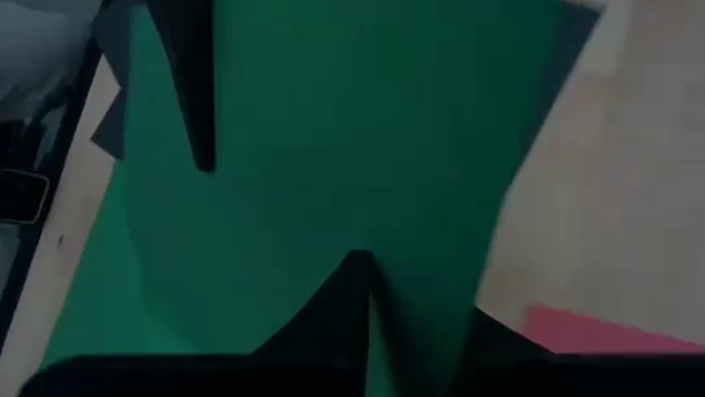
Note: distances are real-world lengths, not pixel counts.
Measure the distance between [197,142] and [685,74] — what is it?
304 mm

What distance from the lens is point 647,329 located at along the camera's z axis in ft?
0.85

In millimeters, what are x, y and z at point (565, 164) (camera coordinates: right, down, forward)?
(140, -23, 282)

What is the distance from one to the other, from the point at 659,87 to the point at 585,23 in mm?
63

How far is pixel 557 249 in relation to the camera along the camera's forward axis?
276 mm

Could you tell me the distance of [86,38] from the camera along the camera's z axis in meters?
0.39

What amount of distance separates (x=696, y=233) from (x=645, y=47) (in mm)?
124

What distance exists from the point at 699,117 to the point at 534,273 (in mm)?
141

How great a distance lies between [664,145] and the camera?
27.2cm

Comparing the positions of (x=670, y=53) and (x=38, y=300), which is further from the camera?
(x=38, y=300)

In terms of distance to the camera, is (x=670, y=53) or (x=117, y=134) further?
(x=117, y=134)

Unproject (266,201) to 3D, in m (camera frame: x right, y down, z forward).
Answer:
(-0.027, 0.001, 0.127)

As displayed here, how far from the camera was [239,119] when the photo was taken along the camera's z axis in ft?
0.42

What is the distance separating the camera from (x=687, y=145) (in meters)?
0.27

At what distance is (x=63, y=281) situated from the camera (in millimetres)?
353

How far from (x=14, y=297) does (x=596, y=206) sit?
0.48m

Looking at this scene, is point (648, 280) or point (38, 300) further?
point (38, 300)

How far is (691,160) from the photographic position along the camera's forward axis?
267 millimetres

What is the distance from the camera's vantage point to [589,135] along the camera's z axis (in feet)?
0.92

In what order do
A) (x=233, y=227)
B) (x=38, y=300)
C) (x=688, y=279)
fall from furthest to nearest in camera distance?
(x=38, y=300), (x=688, y=279), (x=233, y=227)

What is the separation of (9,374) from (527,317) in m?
0.43

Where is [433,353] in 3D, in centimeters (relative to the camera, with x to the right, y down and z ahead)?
(1.2, 2.4, 6.5)

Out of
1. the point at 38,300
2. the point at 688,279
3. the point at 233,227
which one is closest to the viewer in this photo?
the point at 233,227
